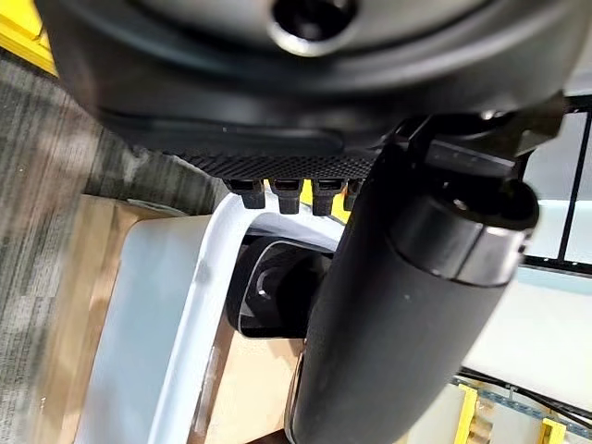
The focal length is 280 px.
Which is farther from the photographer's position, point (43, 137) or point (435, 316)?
point (43, 137)

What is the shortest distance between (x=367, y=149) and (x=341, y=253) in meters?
0.028

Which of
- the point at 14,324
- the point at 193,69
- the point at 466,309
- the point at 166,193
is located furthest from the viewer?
the point at 166,193

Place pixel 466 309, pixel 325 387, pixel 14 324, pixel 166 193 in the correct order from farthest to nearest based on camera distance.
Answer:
pixel 166 193
pixel 14 324
pixel 325 387
pixel 466 309

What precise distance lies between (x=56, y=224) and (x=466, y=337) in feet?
2.079

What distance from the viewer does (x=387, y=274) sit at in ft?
0.211

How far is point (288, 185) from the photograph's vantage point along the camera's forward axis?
13.0cm

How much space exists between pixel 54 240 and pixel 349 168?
59.1cm

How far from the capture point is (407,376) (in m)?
0.076

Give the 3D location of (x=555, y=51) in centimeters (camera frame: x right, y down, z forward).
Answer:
(3.7, -2.7, 4.1)

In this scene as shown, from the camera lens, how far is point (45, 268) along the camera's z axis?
47.3 cm

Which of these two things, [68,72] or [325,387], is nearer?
[68,72]

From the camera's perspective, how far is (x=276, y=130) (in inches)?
2.11

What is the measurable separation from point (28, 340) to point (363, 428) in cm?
63.1

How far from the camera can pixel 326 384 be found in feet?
0.289

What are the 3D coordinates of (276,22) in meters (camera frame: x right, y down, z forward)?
(-0.005, -0.029, 0.039)

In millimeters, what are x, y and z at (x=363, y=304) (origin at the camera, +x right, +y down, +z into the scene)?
(14, 18, 70)

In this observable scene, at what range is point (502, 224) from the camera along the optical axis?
0.054 metres

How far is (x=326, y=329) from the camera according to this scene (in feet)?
0.274

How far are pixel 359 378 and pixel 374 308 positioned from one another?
26 millimetres

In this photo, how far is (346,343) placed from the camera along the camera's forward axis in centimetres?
7.8
